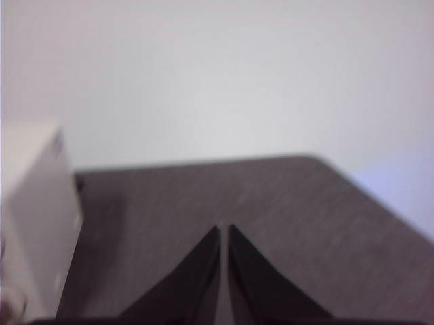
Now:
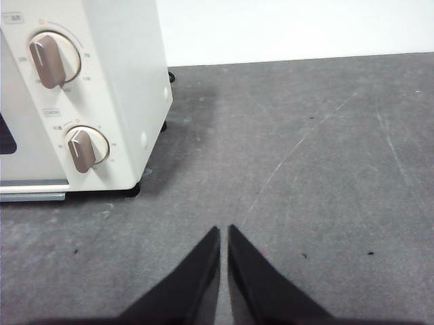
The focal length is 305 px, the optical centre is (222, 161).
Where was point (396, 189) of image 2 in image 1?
hidden
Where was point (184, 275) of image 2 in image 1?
on the gripper
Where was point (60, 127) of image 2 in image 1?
out of view
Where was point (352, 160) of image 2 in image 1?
hidden
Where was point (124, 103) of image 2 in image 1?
[41, 264]
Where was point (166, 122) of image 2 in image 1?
[77, 239]
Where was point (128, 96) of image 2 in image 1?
[45, 254]
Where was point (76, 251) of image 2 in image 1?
out of view
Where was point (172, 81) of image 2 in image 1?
[82, 186]
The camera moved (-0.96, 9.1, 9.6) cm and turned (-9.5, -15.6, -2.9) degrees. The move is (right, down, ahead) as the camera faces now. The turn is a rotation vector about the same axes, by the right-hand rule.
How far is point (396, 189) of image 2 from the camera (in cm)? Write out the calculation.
In image 1: hidden, so can't triangulate
Estimated depth ≈ 30.9 cm
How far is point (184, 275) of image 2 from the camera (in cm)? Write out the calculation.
In image 1: it moves with the camera, so can't triangulate
Estimated depth ≈ 8.2 cm
